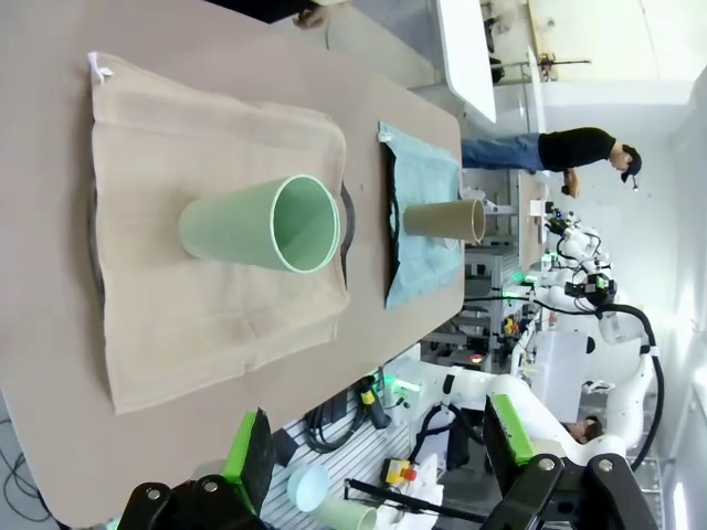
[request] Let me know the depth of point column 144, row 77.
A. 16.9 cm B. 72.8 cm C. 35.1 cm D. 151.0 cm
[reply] C
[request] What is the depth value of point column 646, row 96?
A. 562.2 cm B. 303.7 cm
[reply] B
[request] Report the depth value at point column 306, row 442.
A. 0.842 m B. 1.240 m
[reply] A
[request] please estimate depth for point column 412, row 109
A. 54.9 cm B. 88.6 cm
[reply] B
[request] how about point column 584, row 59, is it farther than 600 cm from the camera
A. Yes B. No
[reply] B
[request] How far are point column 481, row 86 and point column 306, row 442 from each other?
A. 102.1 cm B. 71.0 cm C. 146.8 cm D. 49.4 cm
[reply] C
